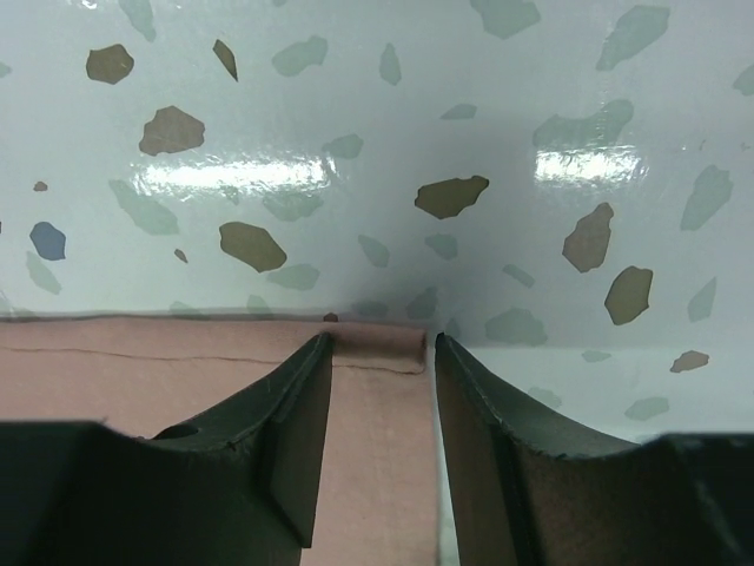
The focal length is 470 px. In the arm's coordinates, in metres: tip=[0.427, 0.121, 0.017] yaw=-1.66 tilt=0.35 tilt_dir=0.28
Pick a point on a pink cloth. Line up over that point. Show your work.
Pink cloth: at (139, 376)
Spot straight below the gripper: (383, 340)
Gap right in the image ≈ -0.100 m
Gap up in the image ≈ -0.032 m
Image right, in the arm's axes = (cos(yaw), sin(yaw)) = (cos(-1.66), sin(-1.66)) = (-0.089, -0.996)
Image up, in the arm's axes = (-sin(yaw), cos(yaw)) = (0.996, -0.089)
Move = gap right × image right + gap up × image up = -0.100 × (-0.089, -0.996) + (-0.032) × (0.996, -0.089) = (-0.023, 0.102) m
Goal = tip + move = (0.427, 0.121) + (-0.023, 0.102) = (0.404, 0.223) m
Length of the move = √((-0.023)² + 0.102²) = 0.105 m
Lined up before moving (within 0.02 m)? 0.105 ≥ 0.02, so no
